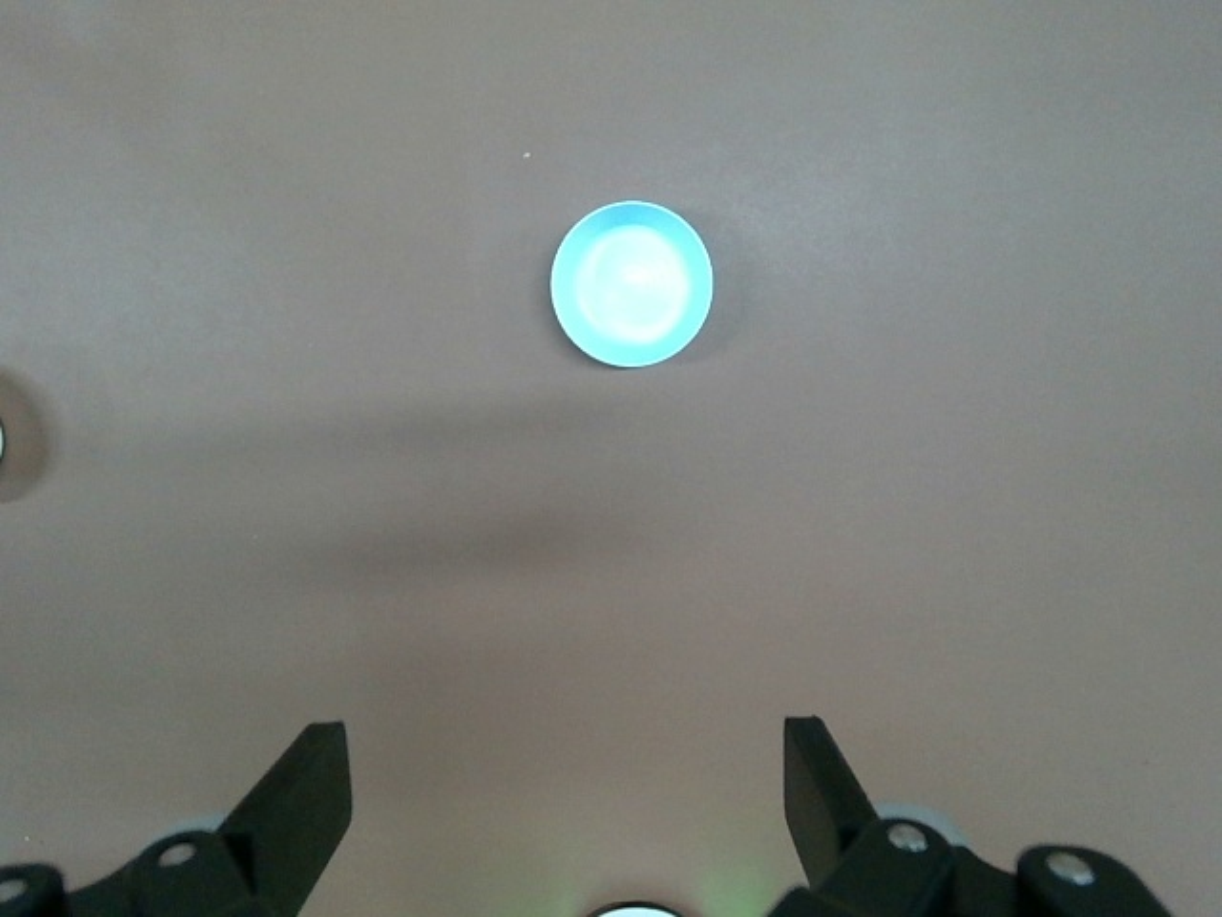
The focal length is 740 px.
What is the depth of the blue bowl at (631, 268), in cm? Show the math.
True size ≈ 12.3 cm
Edges: (632, 201), (632, 365)
Apparent size = 365 - 201 = 164 px
Depth = focal length * true size / apparent size = 740 * 12.3 / 164 = 55.5 cm
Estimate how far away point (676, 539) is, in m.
0.628
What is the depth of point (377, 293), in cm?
59.4
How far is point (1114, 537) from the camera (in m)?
0.614
